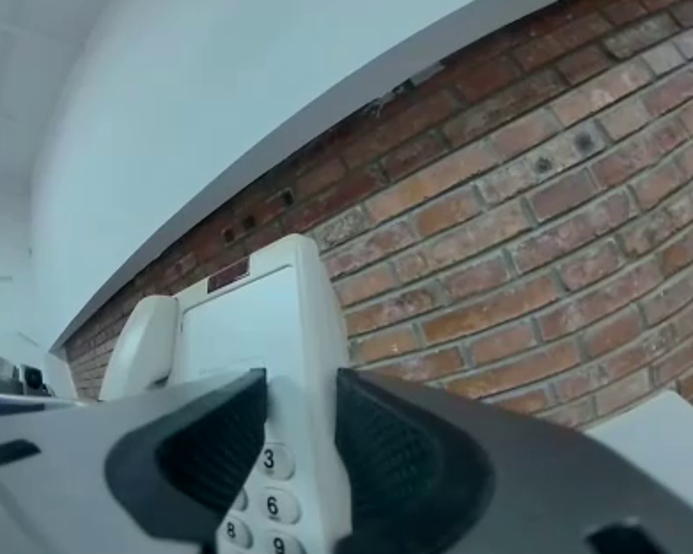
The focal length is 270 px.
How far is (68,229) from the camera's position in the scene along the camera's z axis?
85.8 centimetres

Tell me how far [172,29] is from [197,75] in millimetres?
284

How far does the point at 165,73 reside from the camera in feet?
1.572

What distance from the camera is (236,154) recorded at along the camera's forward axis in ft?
1.374

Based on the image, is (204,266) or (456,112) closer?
(456,112)

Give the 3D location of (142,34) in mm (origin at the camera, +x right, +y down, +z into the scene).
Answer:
(-669, -822, 522)

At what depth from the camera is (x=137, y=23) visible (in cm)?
53.8

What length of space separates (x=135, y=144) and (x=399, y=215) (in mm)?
732

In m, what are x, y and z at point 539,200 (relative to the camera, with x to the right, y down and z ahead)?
(0.318, -0.113, 0.390)

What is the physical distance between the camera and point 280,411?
0.112 m

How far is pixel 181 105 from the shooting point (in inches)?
18.21

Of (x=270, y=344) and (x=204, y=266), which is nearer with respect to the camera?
(x=270, y=344)

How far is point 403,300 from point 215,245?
494mm

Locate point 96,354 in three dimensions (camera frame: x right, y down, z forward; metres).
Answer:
(-1.410, 0.511, 1.144)

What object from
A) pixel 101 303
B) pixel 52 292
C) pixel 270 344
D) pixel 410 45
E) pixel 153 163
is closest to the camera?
pixel 270 344

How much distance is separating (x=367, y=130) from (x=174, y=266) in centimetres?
68.9

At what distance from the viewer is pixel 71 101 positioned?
85.0 centimetres

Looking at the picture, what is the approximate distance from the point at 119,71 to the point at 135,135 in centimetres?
40.9

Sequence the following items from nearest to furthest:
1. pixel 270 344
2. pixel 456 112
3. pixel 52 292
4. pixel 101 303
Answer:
pixel 270 344
pixel 456 112
pixel 101 303
pixel 52 292

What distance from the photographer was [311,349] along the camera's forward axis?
11.6 cm

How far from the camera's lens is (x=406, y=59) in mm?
339

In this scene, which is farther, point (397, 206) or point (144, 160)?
point (144, 160)

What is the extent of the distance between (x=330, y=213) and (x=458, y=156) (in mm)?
259
